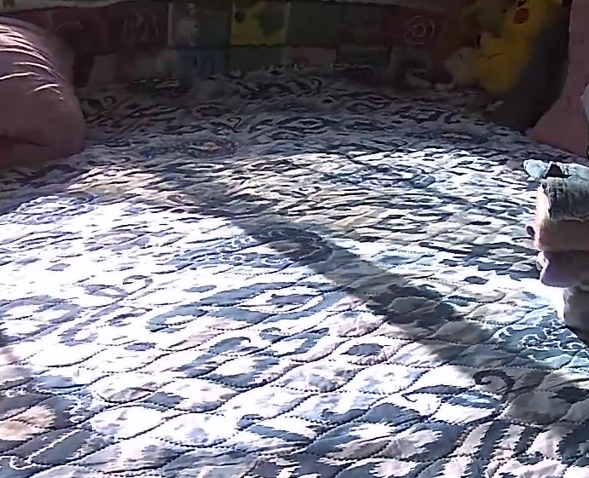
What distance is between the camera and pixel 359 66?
1971mm

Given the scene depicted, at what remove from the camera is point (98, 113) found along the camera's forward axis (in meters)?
1.657

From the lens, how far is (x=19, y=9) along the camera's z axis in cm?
158.4

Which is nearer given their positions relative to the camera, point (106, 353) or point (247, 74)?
point (106, 353)

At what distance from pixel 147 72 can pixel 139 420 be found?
149.0cm

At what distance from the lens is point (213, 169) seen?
1.194 m

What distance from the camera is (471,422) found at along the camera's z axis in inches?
19.69

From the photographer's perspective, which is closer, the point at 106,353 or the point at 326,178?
the point at 106,353

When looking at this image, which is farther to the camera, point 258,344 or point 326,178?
point 326,178

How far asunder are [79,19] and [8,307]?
4.051ft

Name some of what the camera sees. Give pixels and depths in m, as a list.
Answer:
- yellow plush toy [515,26]: 1.797 m
- blue patterned quilt [293,329]: 0.635 m

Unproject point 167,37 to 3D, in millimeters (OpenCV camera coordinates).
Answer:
(-369, -595, 1773)

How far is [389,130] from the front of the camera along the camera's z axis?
1524 mm

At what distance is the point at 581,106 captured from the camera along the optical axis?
142.7 centimetres

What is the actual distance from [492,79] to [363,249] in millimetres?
1246

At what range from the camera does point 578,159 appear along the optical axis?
136.1 centimetres

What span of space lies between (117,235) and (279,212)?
0.246m

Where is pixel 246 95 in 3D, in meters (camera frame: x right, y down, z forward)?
(-0.138, -0.417, 1.798)
